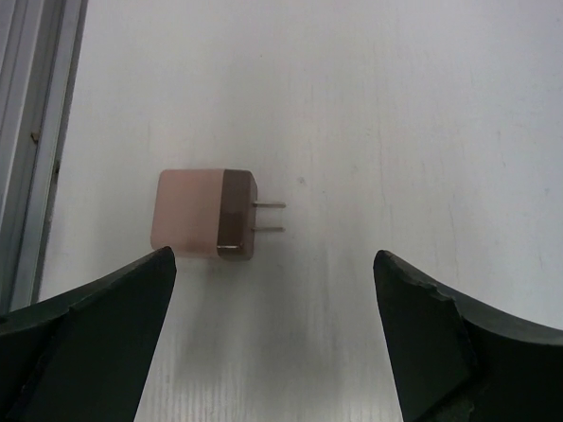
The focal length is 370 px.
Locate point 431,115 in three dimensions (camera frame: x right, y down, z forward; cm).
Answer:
(8.3, -5.3, 20.4)

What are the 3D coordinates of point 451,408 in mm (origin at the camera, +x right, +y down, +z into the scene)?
(37, 43, 78)

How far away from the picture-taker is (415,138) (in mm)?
200

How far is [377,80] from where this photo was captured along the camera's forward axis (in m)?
0.21

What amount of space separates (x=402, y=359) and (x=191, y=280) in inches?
4.38

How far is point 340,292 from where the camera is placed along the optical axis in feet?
0.59

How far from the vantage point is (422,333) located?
0.10m

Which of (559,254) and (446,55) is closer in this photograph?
(559,254)

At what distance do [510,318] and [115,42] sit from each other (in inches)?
9.62

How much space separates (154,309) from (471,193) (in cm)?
16.3

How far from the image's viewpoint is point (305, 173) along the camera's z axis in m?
0.20

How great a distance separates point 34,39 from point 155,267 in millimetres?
197

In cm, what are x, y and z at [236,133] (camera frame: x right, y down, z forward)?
(-2.5, -4.2, 20.6)

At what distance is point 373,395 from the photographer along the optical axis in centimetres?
16.8

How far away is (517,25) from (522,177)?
9.7 centimetres

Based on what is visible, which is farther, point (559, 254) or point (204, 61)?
point (204, 61)

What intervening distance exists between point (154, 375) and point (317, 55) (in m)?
0.19

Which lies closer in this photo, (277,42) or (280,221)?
(280,221)

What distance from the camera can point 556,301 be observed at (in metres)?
0.17

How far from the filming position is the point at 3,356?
61 millimetres

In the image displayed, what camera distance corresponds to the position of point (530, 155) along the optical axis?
7.68 inches
